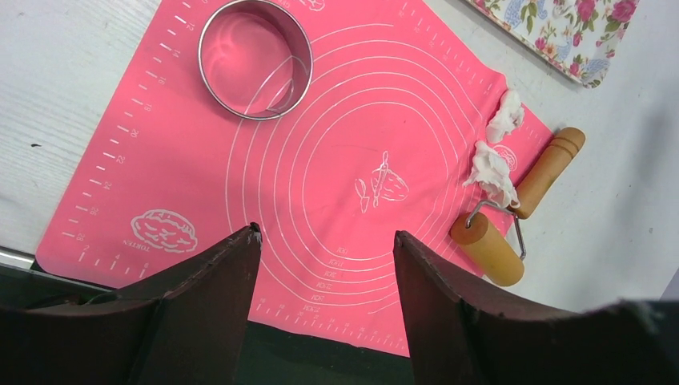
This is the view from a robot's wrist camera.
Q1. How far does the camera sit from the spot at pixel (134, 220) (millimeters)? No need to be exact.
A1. 236 mm or so.

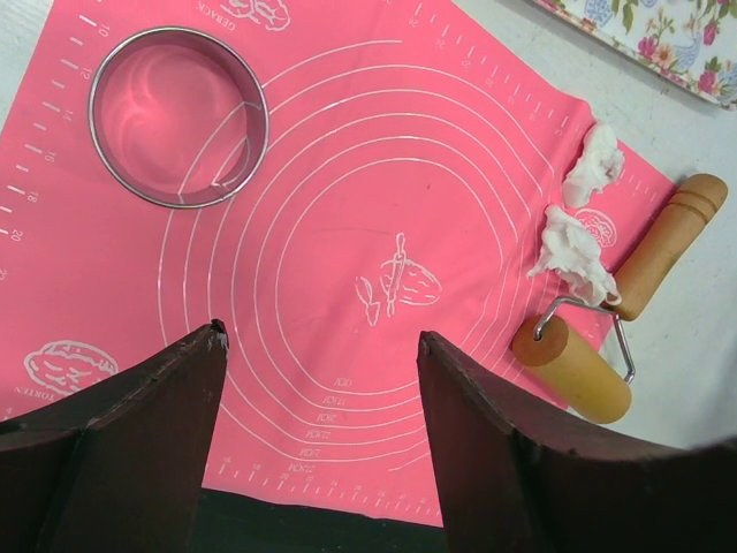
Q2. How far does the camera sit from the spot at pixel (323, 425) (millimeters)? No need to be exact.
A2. 305 mm or so.

